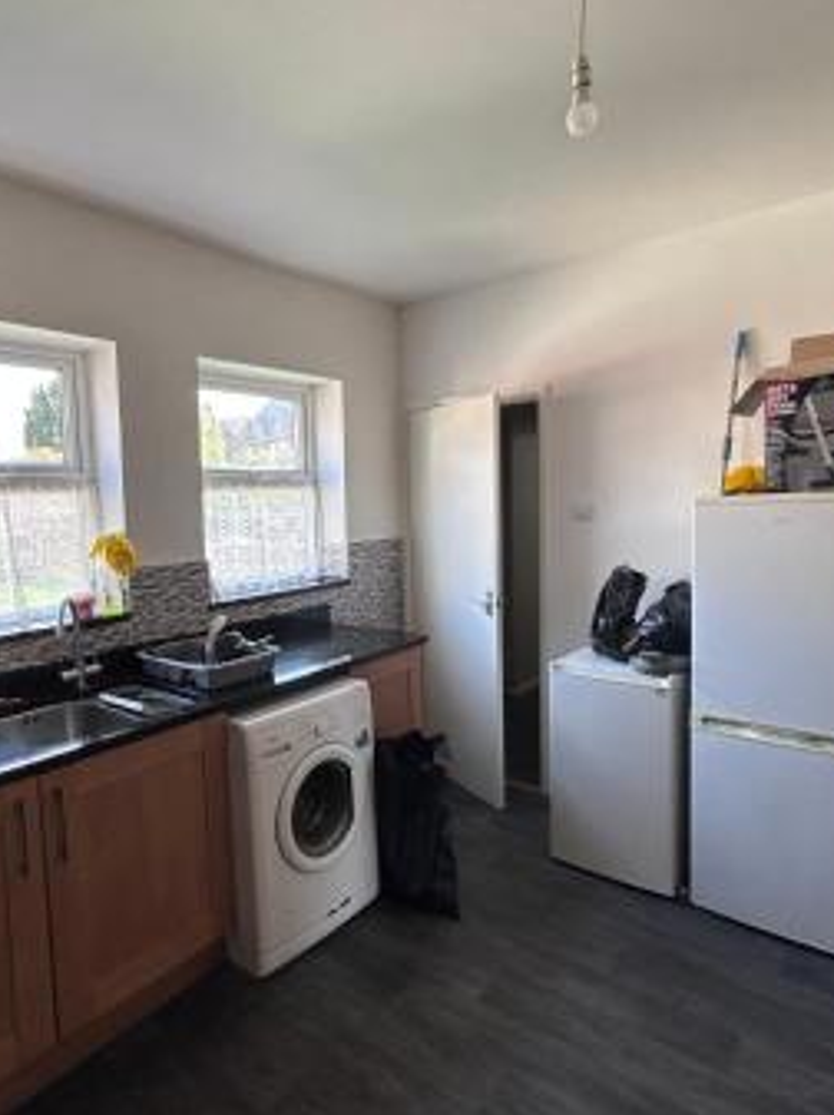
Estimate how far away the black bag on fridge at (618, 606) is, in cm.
269.7
